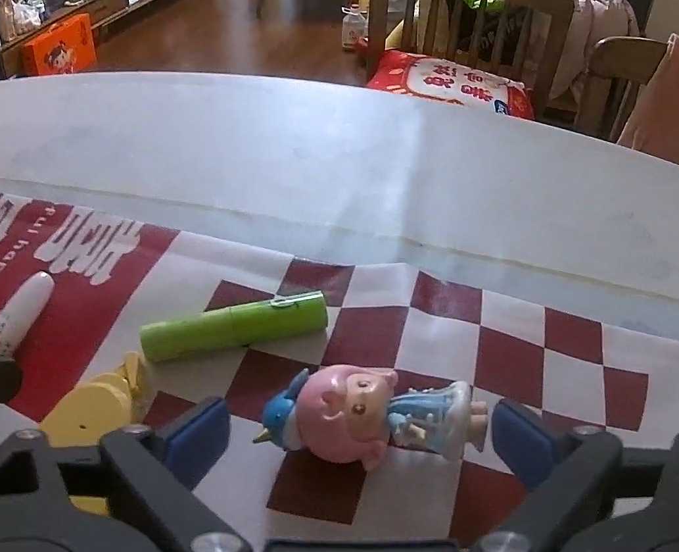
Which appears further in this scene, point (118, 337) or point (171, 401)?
point (118, 337)

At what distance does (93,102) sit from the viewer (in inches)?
15.12

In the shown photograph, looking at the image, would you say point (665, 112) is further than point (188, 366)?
Yes

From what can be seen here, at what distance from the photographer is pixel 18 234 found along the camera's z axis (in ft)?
0.845

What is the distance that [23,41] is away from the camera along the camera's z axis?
1.904m

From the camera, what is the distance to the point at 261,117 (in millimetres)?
352

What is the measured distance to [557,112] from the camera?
1.526m

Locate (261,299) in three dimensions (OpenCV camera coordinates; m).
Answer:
(-0.036, 0.011, 0.227)

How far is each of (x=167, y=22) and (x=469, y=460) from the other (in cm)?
342.3

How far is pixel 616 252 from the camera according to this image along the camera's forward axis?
260 millimetres

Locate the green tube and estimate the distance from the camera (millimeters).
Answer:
(236, 332), 201 millimeters

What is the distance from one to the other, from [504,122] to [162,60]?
2475 millimetres

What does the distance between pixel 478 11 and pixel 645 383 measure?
1.422m

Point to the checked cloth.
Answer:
[538, 360]

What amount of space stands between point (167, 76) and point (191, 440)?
0.398 metres

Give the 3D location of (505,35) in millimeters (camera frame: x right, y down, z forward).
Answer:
(504, -750, 1334)

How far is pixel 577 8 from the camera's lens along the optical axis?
126.0 cm

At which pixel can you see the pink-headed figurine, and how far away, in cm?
[366,414], 14.9 cm

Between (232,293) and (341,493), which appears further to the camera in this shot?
(232,293)

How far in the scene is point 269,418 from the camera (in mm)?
158
